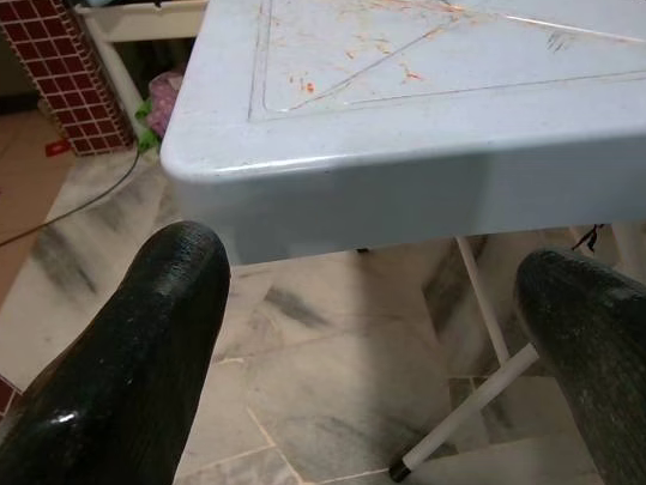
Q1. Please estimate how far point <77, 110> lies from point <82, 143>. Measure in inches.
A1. It's about 4.3 inches.

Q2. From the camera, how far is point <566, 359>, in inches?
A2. Depth: 3.2 inches.

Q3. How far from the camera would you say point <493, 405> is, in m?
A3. Point <493, 405> sits about 0.841 metres away.

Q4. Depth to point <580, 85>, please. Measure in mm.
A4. Point <580, 85> sits about 172 millimetres away.

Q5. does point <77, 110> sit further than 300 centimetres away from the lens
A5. no

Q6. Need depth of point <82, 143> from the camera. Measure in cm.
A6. Approximately 149.4 centimetres.

